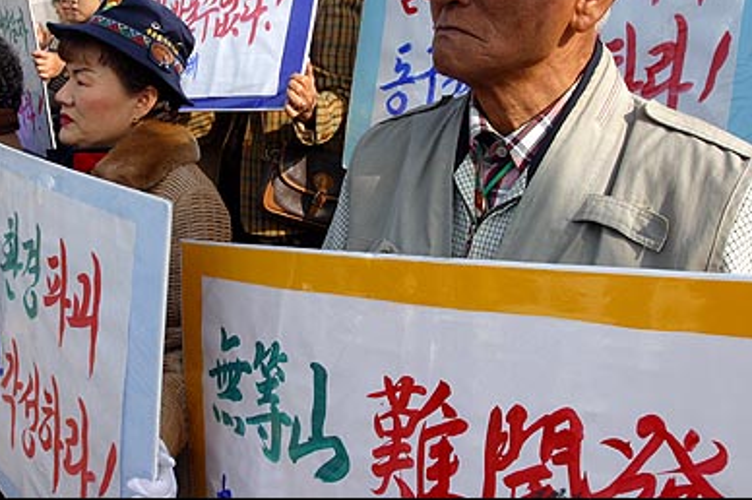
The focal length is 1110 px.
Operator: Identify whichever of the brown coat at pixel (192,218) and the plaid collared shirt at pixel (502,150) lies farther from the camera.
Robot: the brown coat
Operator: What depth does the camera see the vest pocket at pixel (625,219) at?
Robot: 1.17 metres
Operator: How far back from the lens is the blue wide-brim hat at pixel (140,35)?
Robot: 1.65 metres
